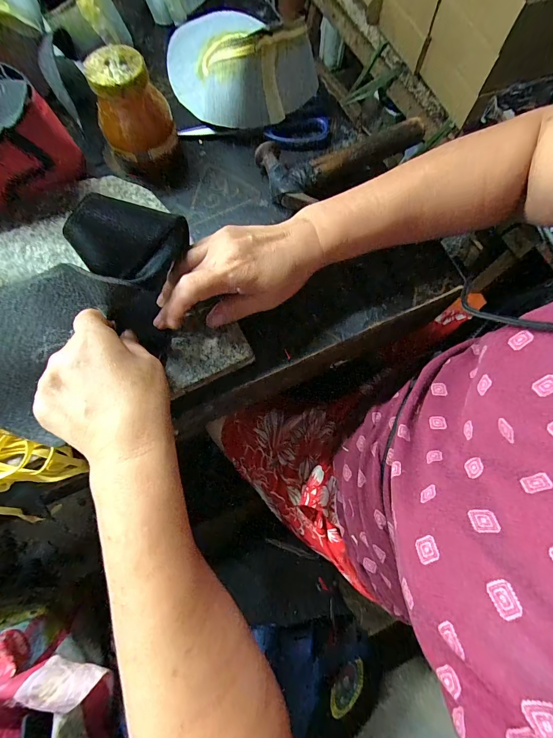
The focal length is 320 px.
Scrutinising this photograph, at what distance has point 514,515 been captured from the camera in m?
0.165

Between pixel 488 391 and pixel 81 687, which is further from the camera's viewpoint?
pixel 81 687

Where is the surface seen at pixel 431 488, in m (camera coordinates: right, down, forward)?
(0.103, 0.079, 0.215)

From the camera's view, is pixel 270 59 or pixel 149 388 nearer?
pixel 149 388

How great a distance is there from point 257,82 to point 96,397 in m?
0.373

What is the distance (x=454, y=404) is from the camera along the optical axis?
282 mm

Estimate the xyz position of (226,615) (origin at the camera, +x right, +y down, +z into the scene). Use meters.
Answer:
(-0.029, 0.145, 0.191)

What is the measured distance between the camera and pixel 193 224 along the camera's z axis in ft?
1.182

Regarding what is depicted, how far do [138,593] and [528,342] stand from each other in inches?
10.70

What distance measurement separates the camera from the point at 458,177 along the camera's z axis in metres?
0.264

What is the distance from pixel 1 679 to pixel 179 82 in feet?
2.207

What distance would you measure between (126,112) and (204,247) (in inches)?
7.08

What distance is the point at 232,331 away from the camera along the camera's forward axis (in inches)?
11.72

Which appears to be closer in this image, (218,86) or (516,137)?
(516,137)

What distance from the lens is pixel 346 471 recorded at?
1.219 ft

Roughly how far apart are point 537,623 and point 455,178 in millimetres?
293

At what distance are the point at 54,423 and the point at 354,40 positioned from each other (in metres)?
1.343

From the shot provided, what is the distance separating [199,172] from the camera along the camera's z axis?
379 mm

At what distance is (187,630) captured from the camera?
170 mm

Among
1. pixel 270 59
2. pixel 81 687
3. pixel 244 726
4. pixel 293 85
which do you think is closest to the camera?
pixel 244 726

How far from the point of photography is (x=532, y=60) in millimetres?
612

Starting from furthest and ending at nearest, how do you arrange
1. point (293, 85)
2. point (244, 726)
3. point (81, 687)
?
1. point (293, 85)
2. point (81, 687)
3. point (244, 726)

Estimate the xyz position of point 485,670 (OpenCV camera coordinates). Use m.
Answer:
(0.086, 0.124, 0.133)
